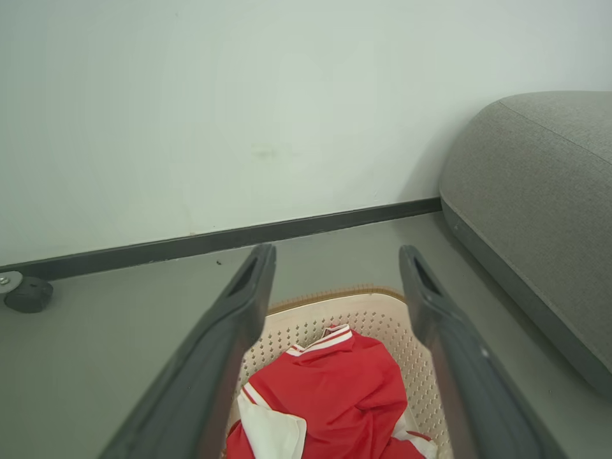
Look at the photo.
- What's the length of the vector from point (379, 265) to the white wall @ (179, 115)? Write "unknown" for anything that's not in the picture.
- 45.4 centimeters.
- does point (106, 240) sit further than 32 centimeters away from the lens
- Yes.
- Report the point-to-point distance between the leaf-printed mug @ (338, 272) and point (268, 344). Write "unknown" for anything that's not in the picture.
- unknown
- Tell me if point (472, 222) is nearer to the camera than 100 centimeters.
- Yes.
